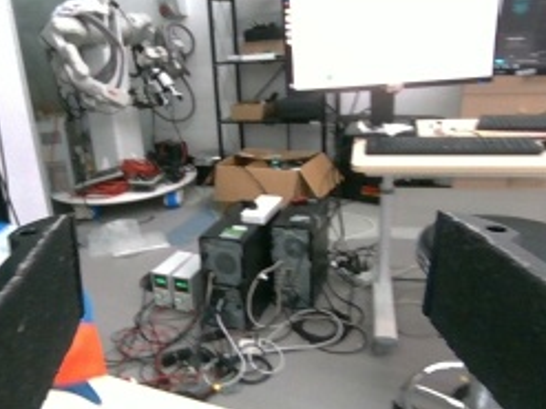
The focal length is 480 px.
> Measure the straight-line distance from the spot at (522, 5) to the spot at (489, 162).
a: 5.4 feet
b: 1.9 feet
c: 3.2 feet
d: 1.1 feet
b
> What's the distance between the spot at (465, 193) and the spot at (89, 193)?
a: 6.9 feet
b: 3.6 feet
a
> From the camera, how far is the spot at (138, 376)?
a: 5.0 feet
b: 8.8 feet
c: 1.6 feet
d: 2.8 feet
a
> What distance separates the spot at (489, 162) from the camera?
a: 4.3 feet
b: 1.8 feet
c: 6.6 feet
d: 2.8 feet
a
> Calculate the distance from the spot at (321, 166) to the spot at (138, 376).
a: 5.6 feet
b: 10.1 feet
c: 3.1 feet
a
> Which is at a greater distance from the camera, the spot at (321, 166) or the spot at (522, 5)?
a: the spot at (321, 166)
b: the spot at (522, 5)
a
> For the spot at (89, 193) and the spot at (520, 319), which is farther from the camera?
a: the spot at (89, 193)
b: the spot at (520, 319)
a
